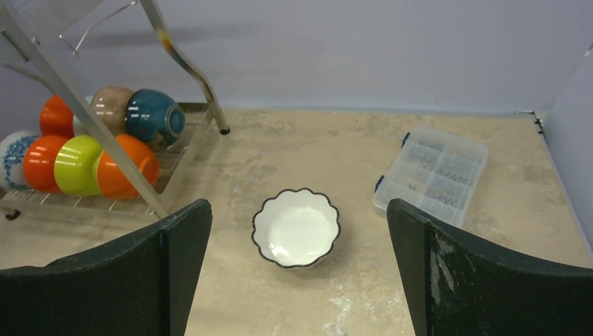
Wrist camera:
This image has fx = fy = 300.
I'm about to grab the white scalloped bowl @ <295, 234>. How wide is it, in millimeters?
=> ~138 millimeters
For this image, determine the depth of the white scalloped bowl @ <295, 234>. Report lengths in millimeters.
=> ~505 millimeters
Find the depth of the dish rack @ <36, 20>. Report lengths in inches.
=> ~11.2 inches
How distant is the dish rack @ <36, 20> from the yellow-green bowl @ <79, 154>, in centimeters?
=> ~27.4 centimeters
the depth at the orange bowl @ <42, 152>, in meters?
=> ~0.521 meters
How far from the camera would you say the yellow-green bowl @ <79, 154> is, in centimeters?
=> ~50.3 centimeters
